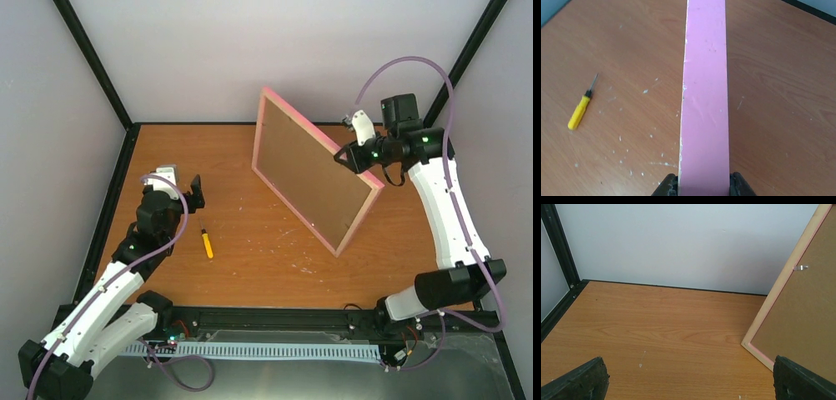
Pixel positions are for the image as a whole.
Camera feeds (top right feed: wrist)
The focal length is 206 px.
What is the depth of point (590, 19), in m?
0.59
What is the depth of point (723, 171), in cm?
8.5
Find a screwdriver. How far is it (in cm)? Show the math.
Location: (580, 111)
Edge pixels: (570, 130), (594, 84)
Apparent size = sqrt((594 - 570)^2 + (130 - 84)^2) = 52 px
Actual size ≈ 12.4 cm
Distance = focal length * actual size / apparent size = 206 * 12.4 / 52 = 49.1 cm
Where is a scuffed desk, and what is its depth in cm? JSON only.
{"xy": [794, 117], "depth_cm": 40.0}
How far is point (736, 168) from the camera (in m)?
0.39
